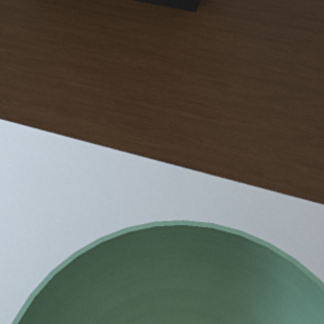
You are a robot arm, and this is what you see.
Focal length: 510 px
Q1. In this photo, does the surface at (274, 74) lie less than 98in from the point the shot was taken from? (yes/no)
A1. Yes.

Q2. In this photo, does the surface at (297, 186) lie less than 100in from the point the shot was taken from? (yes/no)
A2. Yes.

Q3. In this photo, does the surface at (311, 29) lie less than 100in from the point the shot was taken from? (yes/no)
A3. Yes.

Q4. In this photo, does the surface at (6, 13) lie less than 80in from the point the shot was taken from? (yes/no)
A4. Yes.

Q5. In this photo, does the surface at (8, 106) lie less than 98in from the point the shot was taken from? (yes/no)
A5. Yes.

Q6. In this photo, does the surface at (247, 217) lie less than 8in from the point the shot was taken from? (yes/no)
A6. No.

